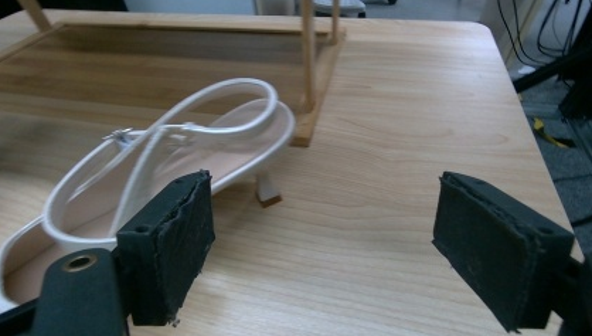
camera to the spot at pixel x=249, y=190 distance pls It's about 23.2cm away.
From where the camera sits, does the spot at pixel x=82, y=51 lie nearer than the spot at pixel x=551, y=203? No
Guess how far the spot at pixel x=511, y=262 is from the lens. It's about 6.6cm away.
Which one is more distant from the lens: the spot at pixel x=359, y=247 or the spot at pixel x=129, y=54? It's the spot at pixel x=129, y=54.
Tell me how far it is between the spot at pixel x=427, y=31 and the spot at pixel x=511, y=262. About 40.5cm apart.
Using depth, how far is the spot at pixel x=359, y=247 from the spot at pixel x=249, y=190? About 9.0cm, straight-line.
Would you say the spot at pixel x=427, y=31 lies more than 60cm from where the camera is? No
